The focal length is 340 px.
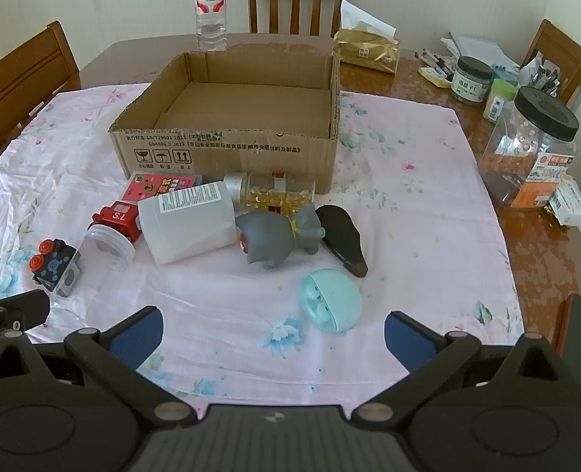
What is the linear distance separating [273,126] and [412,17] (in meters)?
1.193

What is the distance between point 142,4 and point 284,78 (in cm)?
119.3

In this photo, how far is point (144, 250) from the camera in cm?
32.9

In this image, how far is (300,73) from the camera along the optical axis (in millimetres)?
508

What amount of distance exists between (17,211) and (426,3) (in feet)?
5.006

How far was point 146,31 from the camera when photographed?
50.22 inches

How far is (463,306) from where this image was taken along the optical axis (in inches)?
11.92

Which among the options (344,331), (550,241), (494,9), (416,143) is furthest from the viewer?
(494,9)

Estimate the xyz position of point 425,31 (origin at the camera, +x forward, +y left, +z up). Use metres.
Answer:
(1.212, -0.592, 0.873)

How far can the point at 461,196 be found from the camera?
1.302 ft

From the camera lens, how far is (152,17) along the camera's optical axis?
1221 millimetres

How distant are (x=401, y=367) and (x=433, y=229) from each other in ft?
0.541

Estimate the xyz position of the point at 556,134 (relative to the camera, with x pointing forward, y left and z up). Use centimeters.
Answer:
(29.0, -30.2, 11.2)

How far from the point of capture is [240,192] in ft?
1.103

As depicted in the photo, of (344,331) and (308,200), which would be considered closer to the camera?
(344,331)

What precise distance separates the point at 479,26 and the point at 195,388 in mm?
1648

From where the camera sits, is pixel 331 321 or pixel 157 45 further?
pixel 157 45

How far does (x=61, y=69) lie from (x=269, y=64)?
52.4cm

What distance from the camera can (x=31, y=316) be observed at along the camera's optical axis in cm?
13.0

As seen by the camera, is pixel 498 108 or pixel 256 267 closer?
pixel 256 267

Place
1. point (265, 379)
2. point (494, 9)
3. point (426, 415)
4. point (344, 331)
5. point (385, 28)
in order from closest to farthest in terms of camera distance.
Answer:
point (426, 415)
point (265, 379)
point (344, 331)
point (385, 28)
point (494, 9)

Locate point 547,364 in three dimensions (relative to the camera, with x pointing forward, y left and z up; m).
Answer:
(0.065, -0.065, -0.032)

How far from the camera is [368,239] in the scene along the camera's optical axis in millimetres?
349
